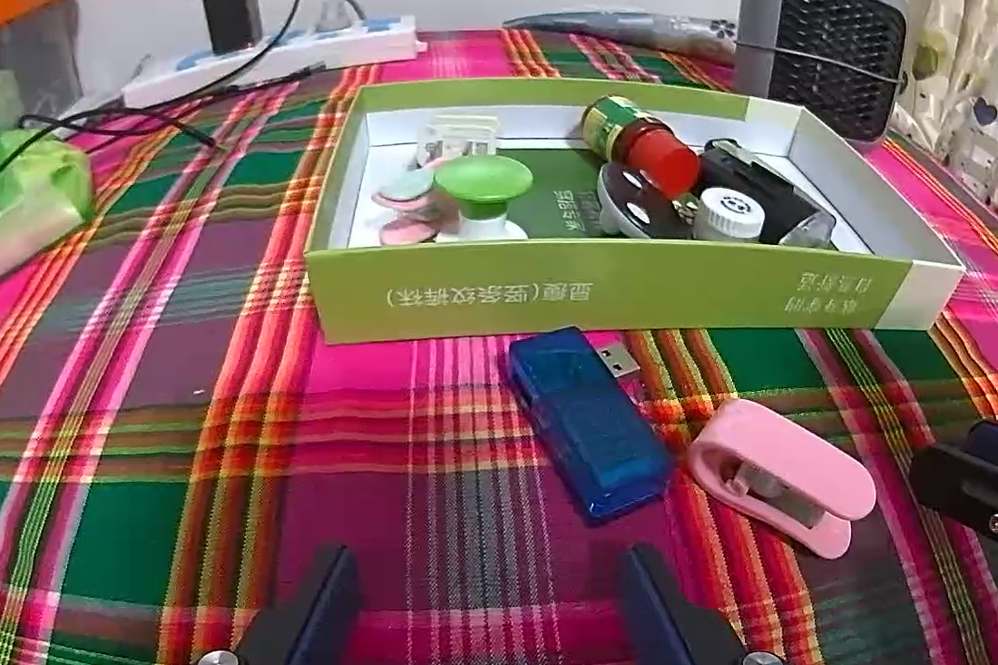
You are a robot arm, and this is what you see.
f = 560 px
To slide the pink clip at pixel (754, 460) away from the centre of the photo, which side of it should I push, right or left?
Left.

To spot the pink clip near the beginning of an edge-to-edge sweep of the photo, should the sweep begin at the left or right edge?
Right.

